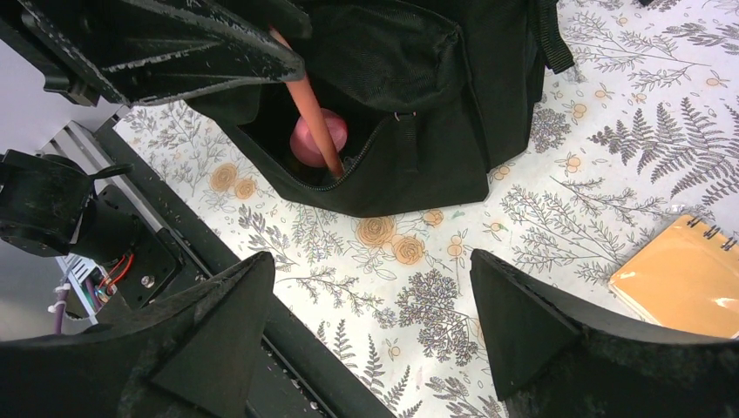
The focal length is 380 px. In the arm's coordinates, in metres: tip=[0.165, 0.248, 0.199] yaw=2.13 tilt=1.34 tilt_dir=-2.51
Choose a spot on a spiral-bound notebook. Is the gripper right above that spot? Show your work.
Spiral-bound notebook: at (675, 283)
Where the gripper would land: (444, 332)
Error right in the picture ≈ 0.170 m
Error up in the picture ≈ 0.023 m
Picture right, in the arm's axes = (cos(yaw), sin(yaw)) = (cos(2.13), sin(2.13)) = (-0.531, 0.848)
Picture up, in the arm's axes = (-sin(yaw), cos(yaw)) = (-0.848, -0.531)
Move = error right × picture right + error up × picture up = 0.170 × (-0.531, 0.848) + 0.023 × (-0.848, -0.531) = (-0.110, 0.132) m
New position = tip + move = (0.165, 0.248) + (-0.110, 0.132) = (0.055, 0.380) m
Length of the move = √((-0.110)² + 0.132²) = 0.172 m
Lined up (within 0.02 m)? 0.172 ≥ 0.02, so no
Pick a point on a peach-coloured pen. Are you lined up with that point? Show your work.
Peach-coloured pen: at (306, 111)
Where the gripper would land: (444, 332)
Error right in the picture ≈ -0.044 m
Error up in the picture ≈ 0.101 m
Picture right, in the arm's axes = (cos(yaw), sin(yaw)) = (cos(2.13), sin(2.13)) = (-0.531, 0.848)
Picture up, in the arm's axes = (-sin(yaw), cos(yaw)) = (-0.848, -0.531)
Move = error right × picture right + error up × picture up = -0.044 × (-0.531, 0.848) + 0.101 × (-0.848, -0.531) = (-0.062, -0.091) m
New position = tip + move = (0.165, 0.248) + (-0.062, -0.091) = (0.103, 0.157) m
Length of the move = √((-0.062)² + (-0.091)²) = 0.110 m
Lined up (within 0.02 m)? 0.110 ≥ 0.02, so no
